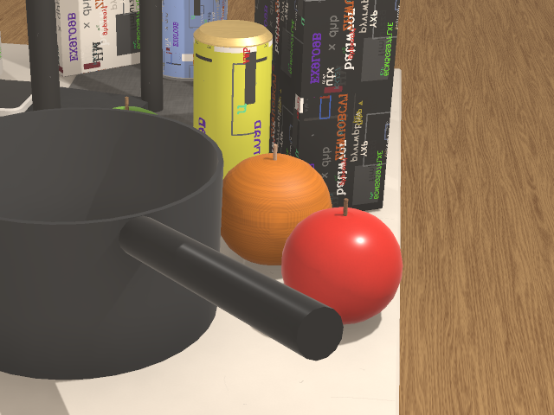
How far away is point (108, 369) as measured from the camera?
1.927 feet

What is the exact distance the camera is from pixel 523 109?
363.7 centimetres

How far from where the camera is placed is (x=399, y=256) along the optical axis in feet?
2.069

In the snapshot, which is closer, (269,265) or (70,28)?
(269,265)

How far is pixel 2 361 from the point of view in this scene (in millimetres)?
587

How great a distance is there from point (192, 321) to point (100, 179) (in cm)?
14.5

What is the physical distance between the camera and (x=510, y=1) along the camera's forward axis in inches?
194.99

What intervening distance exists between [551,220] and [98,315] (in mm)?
2435

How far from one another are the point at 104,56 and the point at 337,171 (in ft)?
1.234

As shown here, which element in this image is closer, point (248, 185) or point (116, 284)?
point (116, 284)

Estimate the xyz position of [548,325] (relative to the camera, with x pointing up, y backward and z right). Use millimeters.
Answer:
(-259, -2375, 595)

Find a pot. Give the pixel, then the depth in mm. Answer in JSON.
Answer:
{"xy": [95, 269], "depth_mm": 557}

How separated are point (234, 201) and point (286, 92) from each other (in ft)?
0.372

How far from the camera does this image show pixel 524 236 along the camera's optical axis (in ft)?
9.084

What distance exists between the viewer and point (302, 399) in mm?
577

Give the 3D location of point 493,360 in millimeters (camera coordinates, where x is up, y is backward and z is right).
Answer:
(-318, -2240, 448)

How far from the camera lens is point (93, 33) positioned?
40.71 inches

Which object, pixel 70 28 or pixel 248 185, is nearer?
pixel 248 185
